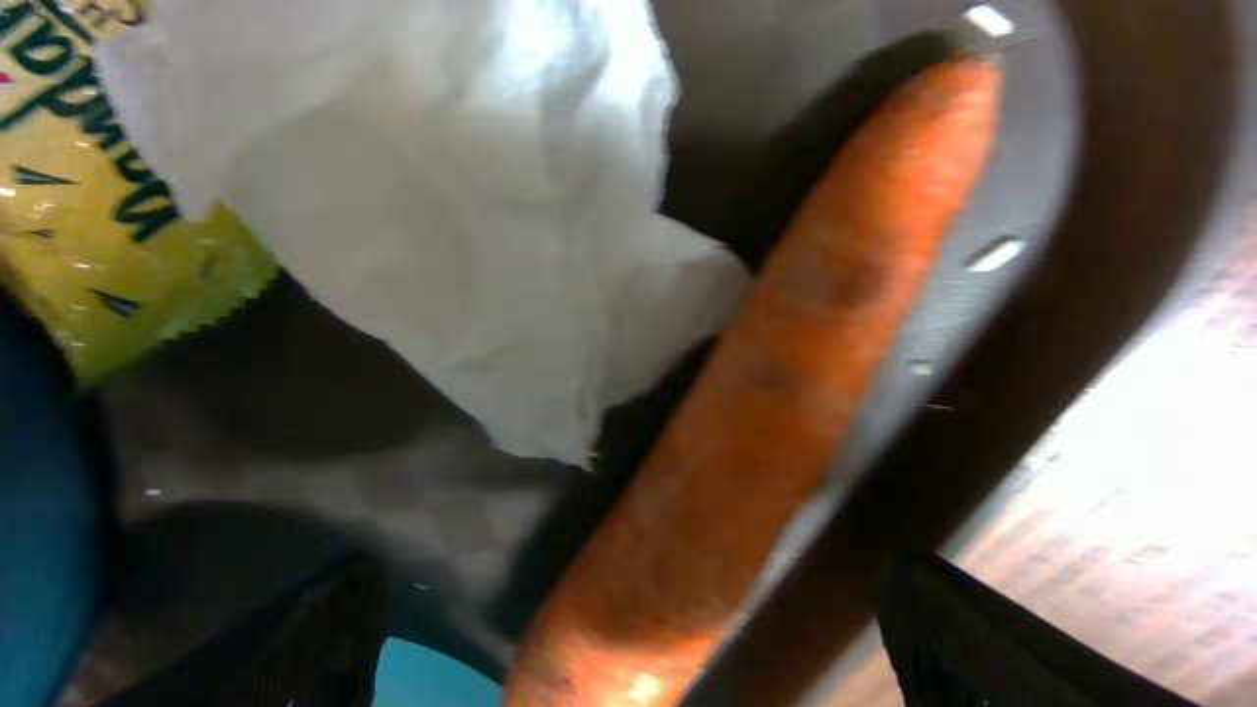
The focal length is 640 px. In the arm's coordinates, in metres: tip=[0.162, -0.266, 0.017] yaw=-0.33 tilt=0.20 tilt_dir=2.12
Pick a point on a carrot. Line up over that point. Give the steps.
Carrot: at (631, 627)
Where the gripper would land: (631, 559)
Gap right in the picture ~ 0.000 m
Gap up in the picture ~ -0.012 m
Picture right, in the arm's axes = (cos(yaw), sin(yaw)) = (cos(-0.33), sin(-0.33)) = (0.946, -0.324)
Picture up, in the arm's axes = (-sin(yaw), cos(yaw)) = (0.324, 0.946)
Move = gap right * picture right + gap up * picture up = 0.000 * (0.946, -0.324) + (-0.012) * (0.324, 0.946) = (-0.004, -0.011) m
Goal = tip + move = (0.162, -0.266) + (-0.004, -0.011) = (0.158, -0.277) m
Length of the move = sqrt((-0.004)**2 + (-0.011)**2) = 0.012 m
Lined up to begin with (within 0.02 m)? 0.012 < 0.02, so yes
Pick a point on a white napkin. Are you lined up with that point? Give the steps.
White napkin: at (421, 136)
Where the gripper would land: (631, 559)
Gap right in the picture ~ -0.030 m
Gap up in the picture ~ 0.063 m
Picture right, in the arm's axes = (cos(yaw), sin(yaw)) = (cos(-0.33), sin(-0.33)) = (0.946, -0.324)
Picture up, in the arm's axes = (-sin(yaw), cos(yaw)) = (0.324, 0.946)
Move = gap right * picture right + gap up * picture up = -0.030 * (0.946, -0.324) + 0.063 * (0.324, 0.946) = (-0.008, 0.069) m
Goal = tip + move = (0.162, -0.266) + (-0.008, 0.069) = (0.154, -0.197) m
Length of the move = sqrt((-0.008)**2 + 0.069**2) = 0.069 m
Lined up (within 0.02 m)? 0.069 >= 0.02, so no
